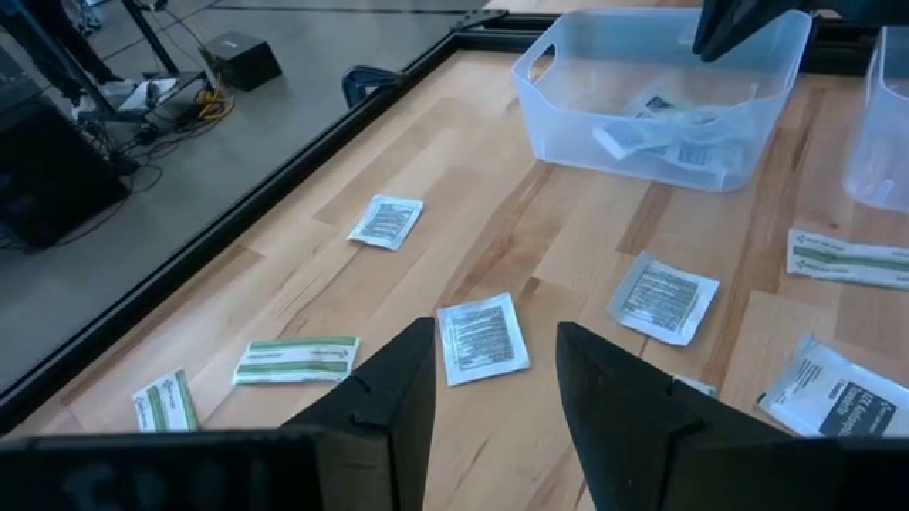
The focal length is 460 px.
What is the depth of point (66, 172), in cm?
210.7
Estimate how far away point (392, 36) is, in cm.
310.3
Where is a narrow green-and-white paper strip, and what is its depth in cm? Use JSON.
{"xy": [314, 359], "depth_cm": 31.2}
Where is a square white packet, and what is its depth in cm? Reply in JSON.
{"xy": [485, 349], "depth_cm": 29.0}
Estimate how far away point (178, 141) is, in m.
2.650
